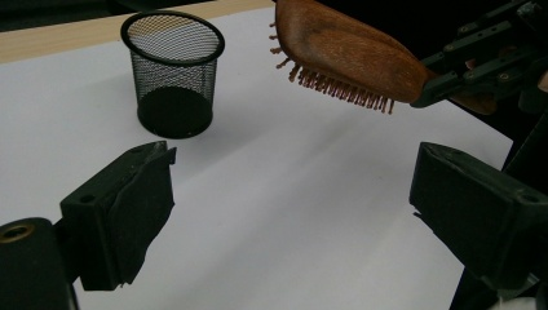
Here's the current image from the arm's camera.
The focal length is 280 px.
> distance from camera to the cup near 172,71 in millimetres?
About 239 millimetres.
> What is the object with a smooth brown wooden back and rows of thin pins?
The object is a wooden hairbrush.
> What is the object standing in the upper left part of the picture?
The object is a black wire mesh cup.
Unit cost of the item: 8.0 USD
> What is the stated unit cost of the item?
The stated unit cost of the item is 8.0 USD.
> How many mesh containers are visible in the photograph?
One mesh container.
